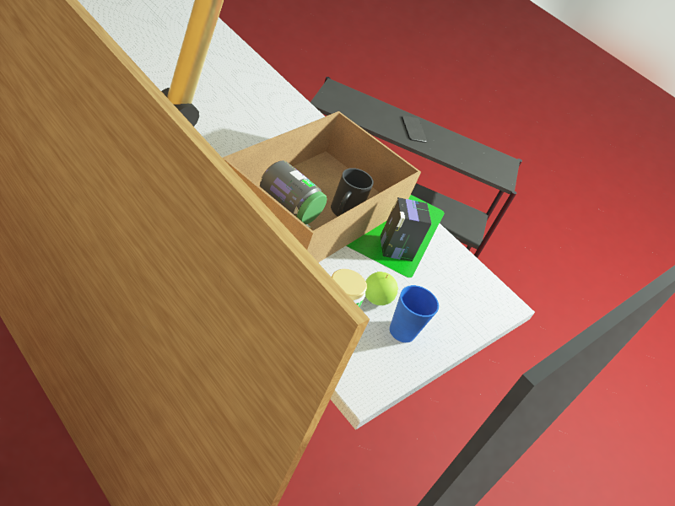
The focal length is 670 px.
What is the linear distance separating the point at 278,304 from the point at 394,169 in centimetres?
75.1

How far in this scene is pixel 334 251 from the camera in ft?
4.74

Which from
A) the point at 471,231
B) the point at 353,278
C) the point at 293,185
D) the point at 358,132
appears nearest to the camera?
the point at 353,278

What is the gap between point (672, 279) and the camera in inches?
43.16

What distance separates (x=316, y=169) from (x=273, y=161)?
5.54 inches

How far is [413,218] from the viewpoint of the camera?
141.6cm

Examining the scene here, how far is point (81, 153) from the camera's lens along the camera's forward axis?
4.187 feet

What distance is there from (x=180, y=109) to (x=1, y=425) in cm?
114.6

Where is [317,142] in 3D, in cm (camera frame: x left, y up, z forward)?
(4.8, 27.0, 163.7)

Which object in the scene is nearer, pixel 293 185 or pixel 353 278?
pixel 353 278

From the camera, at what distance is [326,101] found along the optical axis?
2.56 metres

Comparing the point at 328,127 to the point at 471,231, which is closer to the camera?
the point at 328,127

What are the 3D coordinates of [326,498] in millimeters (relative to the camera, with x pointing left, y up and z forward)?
(35, -757, 2073)

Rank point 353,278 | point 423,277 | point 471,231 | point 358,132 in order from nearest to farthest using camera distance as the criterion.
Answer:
1. point 353,278
2. point 423,277
3. point 358,132
4. point 471,231

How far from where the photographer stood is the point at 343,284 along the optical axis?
1.25 meters

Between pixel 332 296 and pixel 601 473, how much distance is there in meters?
2.03

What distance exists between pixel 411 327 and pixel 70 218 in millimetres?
753

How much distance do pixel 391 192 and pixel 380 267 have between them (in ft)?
0.55

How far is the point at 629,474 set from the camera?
2.48 m

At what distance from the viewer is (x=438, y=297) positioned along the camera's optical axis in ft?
4.74

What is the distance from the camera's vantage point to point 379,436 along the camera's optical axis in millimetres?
2287

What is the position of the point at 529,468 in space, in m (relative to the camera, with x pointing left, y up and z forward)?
(-0.676, -0.759, 2.370)

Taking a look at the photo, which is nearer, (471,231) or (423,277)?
(423,277)
